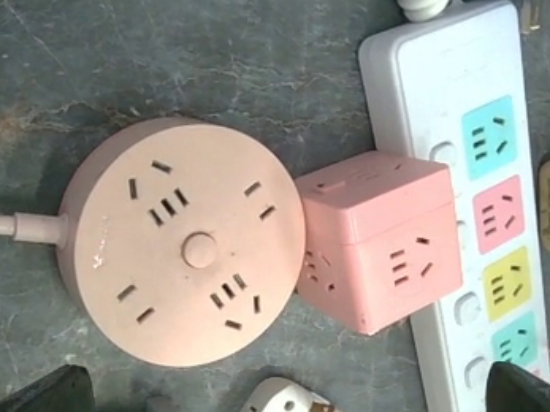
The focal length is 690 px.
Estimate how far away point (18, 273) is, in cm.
27.1
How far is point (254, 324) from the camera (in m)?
0.30
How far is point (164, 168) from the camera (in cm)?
26.0
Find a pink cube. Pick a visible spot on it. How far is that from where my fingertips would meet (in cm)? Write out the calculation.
Where the fingertips would meet: at (285, 377), depth ≈ 14.9 cm
Pink cube: at (384, 255), depth ≈ 28.7 cm
Forward = object depth - fingertip depth = 28.7 - 14.9 = 13.8 cm
Right of the fingertips ≈ 3.9 cm
Down from the fingertips ≈ -3.3 cm
Straight-line distance = √(forward² + right² + down²) = √(13.8² + 3.9² + (-3.3)²) = 14.7 cm
